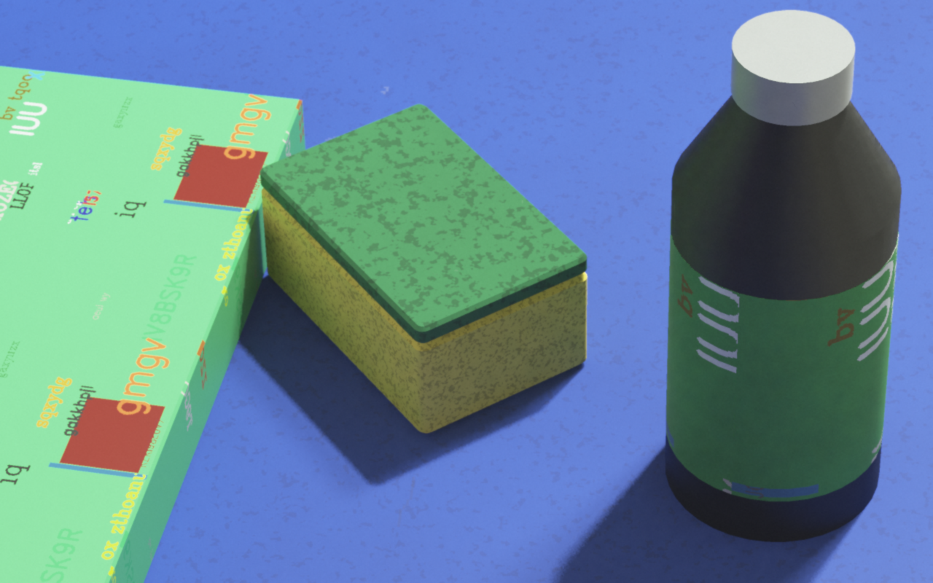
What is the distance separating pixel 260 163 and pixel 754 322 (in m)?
0.193

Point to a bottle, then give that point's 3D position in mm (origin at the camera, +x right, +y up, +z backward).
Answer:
[781,292], at (78, 0, -864)

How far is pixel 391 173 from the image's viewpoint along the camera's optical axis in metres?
0.979

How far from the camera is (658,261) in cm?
100.9

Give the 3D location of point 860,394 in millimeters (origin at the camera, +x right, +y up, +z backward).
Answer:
(101, -27, -896)

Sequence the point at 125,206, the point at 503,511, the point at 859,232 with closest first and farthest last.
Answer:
the point at 859,232
the point at 503,511
the point at 125,206

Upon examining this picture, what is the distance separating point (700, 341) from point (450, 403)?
0.092m

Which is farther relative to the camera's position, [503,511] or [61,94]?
[61,94]

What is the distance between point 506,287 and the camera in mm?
940

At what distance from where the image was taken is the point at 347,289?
0.959m

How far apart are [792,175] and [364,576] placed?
160mm

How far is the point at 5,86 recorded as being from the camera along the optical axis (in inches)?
40.80

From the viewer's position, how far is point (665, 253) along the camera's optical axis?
39.84 inches

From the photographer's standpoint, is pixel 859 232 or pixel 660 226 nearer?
pixel 859 232

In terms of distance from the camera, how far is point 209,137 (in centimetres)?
101.5

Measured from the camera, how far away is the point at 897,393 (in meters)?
0.964

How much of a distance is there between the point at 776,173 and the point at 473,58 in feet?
0.814

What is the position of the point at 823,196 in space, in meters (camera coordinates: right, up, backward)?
(0.088, 0.023, -0.855)
